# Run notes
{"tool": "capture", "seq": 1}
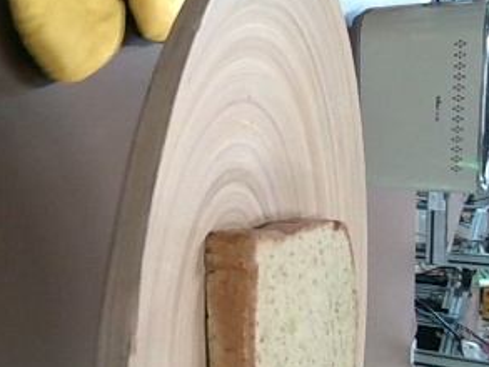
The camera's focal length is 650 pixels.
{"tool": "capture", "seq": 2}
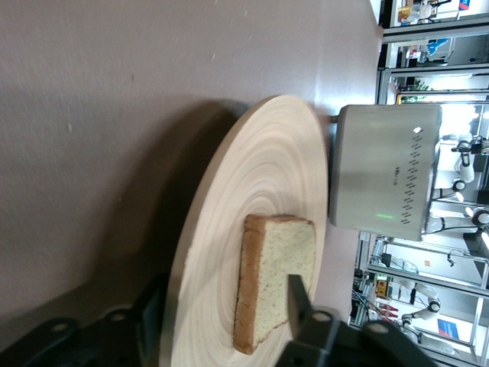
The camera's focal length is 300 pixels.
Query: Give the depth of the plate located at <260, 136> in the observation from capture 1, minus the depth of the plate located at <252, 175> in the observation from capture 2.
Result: 1.5 inches
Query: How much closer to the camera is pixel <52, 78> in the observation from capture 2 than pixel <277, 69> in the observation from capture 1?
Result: 5.7 inches
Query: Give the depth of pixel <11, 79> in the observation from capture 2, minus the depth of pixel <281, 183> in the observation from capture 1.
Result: -7.0 inches
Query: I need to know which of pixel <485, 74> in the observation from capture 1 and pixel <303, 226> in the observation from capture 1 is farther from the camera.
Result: Pixel <485, 74> in the observation from capture 1
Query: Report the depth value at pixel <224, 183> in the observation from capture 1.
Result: 9.6 inches
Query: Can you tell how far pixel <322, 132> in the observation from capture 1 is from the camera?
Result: 12.0 inches
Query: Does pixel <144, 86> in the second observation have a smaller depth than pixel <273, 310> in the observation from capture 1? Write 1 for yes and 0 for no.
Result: 1
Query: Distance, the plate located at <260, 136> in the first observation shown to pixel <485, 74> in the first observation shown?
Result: 26.0 inches
